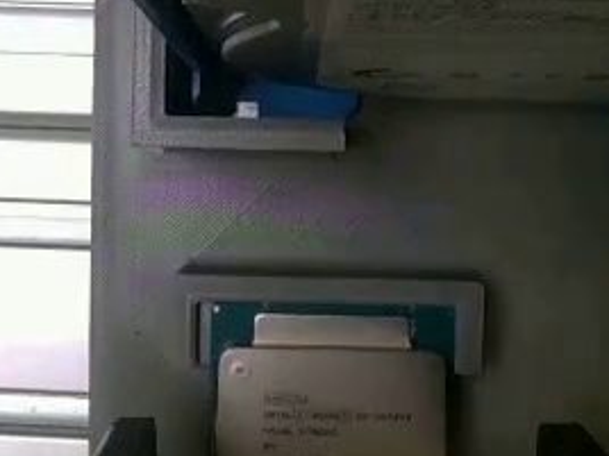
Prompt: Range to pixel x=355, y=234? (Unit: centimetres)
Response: approx. 17.5 cm

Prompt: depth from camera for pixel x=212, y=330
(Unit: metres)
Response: approx. 0.166 m

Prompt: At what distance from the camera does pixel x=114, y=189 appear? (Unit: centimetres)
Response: approx. 17.4 cm

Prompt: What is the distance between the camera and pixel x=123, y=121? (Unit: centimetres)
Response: approx. 17.3 cm

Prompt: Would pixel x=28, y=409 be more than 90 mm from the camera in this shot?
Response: yes

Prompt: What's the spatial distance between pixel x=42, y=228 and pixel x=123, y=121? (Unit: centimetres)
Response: approx. 2.9 cm

